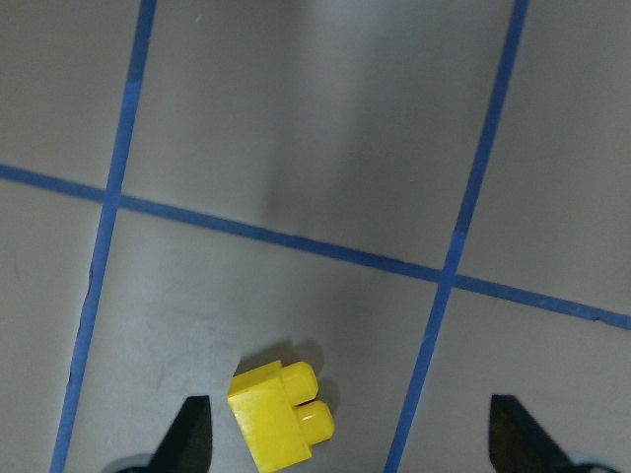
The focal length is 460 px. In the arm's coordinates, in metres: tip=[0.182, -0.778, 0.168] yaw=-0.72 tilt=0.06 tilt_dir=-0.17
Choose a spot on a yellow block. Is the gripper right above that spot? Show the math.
Yellow block: at (281, 421)
Spot straight below the gripper: (326, 301)
Error right in the picture ≈ -0.032 m
Error up in the picture ≈ -0.072 m
Picture right, in the arm's axes = (cos(yaw), sin(yaw)) = (cos(-0.72), sin(-0.72)) = (0.752, -0.659)
Picture up, in the arm's axes = (-sin(yaw), cos(yaw)) = (0.659, 0.752)
Move = error right * picture right + error up * picture up = -0.032 * (0.752, -0.659) + (-0.072) * (0.659, 0.752) = (-0.072, -0.033) m
Goal = tip + move = (0.182, -0.778) + (-0.072, -0.033) = (0.110, -0.811) m
Distance to move = sqrt((-0.072)^2 + (-0.033)^2) = 0.079 m
Lined up (within 0.02 m)? 0.079 >= 0.02, so no
